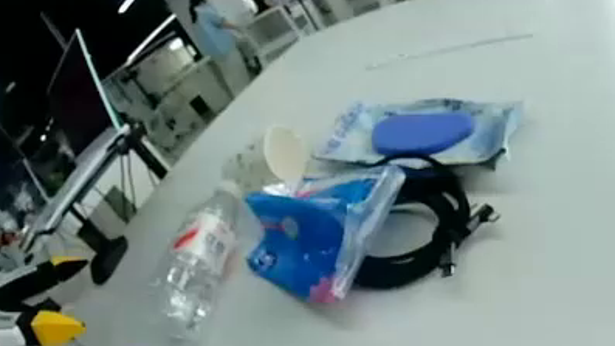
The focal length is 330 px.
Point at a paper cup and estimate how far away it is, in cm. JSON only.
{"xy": [274, 159], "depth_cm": 33.2}
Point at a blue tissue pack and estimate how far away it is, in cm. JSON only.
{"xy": [319, 228], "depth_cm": 23.8}
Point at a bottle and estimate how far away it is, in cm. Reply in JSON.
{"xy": [189, 278], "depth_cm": 27.1}
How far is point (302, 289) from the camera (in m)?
0.236
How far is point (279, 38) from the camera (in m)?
2.773
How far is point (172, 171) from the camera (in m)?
0.675
